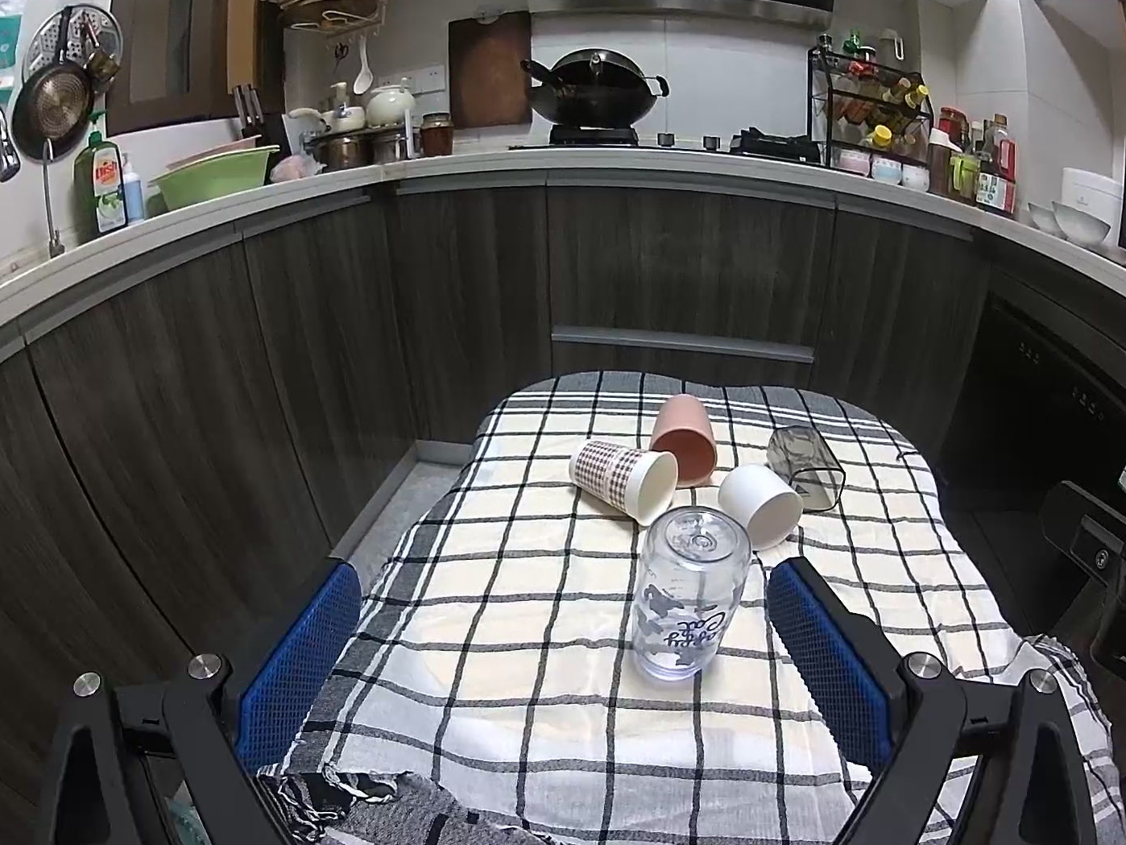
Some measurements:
Lengthwise, the patterned paper cup at [639, 483] comes in at around 10.7 centimeters.
From the image, the width of the patterned paper cup at [639, 483] is estimated at 5.8 centimeters.
The camera is separated from the patterned paper cup at [639, 483] by 43.6 centimeters.
Seen from the camera, of the white cup at [755, 494] and the pink cup at [683, 432] the further one is the pink cup.
The depth of the checked cloth at [486, 672] is 32.8 centimeters.
